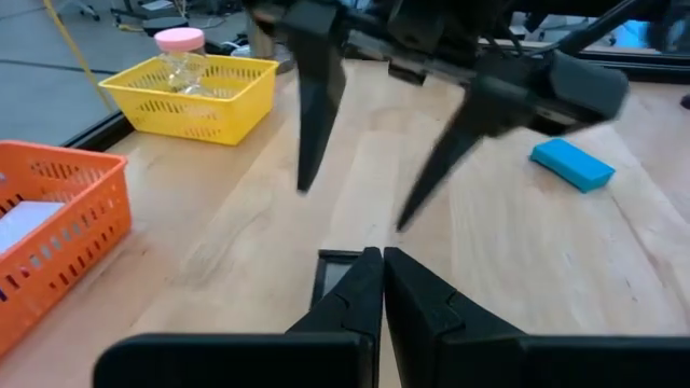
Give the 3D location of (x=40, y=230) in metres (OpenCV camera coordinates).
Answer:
(-0.173, 0.018, 0.194)

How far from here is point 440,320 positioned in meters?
0.062

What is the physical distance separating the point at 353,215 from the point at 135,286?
0.162 meters

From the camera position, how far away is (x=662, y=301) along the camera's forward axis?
0.223 m

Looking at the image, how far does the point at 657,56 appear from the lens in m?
0.538

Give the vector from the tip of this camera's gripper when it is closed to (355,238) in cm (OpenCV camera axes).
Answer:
(-0.5, 1.2, 15.5)

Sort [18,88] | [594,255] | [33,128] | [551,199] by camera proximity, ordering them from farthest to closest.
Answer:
[18,88] > [33,128] > [551,199] > [594,255]

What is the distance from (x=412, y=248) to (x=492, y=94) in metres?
0.136

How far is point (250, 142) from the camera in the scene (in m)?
0.370

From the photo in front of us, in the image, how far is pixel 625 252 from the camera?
25.5 centimetres

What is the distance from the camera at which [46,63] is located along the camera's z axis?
8.974ft

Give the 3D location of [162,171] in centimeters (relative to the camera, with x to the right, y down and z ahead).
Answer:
(-17.6, -2.4, 32.8)

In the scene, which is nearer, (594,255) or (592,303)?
(592,303)

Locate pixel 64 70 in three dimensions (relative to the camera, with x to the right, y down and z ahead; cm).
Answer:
(-216.5, -96.8, 263.5)

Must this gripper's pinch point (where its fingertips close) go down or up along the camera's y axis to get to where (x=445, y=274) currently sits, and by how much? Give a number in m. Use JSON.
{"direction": "down", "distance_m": 0.034}

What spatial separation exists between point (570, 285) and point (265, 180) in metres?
0.252

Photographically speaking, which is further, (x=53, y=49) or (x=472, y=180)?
(x=53, y=49)

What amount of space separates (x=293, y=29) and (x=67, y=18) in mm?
4983

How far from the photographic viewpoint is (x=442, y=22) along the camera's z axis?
0.153 m

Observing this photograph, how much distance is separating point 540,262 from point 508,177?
0.341ft

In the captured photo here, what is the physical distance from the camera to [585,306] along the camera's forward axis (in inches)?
8.62

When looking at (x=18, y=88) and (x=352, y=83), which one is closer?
(x=352, y=83)

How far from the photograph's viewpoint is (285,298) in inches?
8.79

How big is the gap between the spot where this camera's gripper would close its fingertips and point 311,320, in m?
0.050

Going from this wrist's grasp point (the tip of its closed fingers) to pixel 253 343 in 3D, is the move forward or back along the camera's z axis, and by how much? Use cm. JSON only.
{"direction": "back", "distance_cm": 7.4}

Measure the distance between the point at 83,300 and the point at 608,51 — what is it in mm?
739

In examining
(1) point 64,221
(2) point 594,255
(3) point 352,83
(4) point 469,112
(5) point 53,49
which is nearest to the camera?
(4) point 469,112
